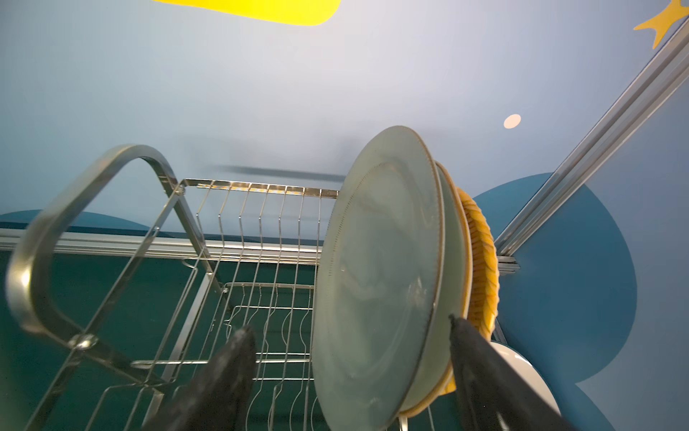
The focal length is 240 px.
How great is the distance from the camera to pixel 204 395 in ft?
0.204

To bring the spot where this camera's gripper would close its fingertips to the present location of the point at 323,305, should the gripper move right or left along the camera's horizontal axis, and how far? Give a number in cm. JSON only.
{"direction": "left", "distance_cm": 2.4}

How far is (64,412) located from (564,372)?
88.7cm

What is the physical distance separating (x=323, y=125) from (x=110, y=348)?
0.336 metres

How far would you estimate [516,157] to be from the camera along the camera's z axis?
0.454 m

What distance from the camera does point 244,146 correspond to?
41.1cm

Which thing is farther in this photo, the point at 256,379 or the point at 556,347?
the point at 556,347

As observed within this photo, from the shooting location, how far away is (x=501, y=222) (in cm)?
57.5

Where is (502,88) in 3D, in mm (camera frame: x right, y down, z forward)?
(236, -152, 365)

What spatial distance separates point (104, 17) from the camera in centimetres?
28.5

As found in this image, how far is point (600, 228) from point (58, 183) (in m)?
0.995

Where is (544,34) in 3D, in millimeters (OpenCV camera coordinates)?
(264, -200, 320)

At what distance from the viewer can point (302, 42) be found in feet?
1.021

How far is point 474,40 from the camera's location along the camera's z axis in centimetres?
32.0

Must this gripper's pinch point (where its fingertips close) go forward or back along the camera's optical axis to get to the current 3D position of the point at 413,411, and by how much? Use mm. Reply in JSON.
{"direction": "forward", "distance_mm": 52}

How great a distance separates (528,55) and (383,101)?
20.7cm

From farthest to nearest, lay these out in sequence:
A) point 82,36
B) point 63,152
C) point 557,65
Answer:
point 63,152 → point 557,65 → point 82,36

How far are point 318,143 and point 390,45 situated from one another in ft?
0.568

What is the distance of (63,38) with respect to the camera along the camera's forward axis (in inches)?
11.75

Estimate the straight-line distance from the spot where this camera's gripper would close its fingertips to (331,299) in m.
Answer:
0.172

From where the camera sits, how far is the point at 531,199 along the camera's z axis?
529 mm

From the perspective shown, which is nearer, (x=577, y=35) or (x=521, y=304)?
(x=577, y=35)

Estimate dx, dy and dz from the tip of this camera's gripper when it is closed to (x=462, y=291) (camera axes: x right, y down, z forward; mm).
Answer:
(67, 0, 42)

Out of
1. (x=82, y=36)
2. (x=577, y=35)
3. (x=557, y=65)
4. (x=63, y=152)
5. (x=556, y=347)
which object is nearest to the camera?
(x=82, y=36)

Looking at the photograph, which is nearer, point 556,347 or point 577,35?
point 577,35

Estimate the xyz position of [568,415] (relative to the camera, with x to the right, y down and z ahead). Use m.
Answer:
(0.429, 0.398, 0.469)

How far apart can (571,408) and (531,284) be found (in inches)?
8.38
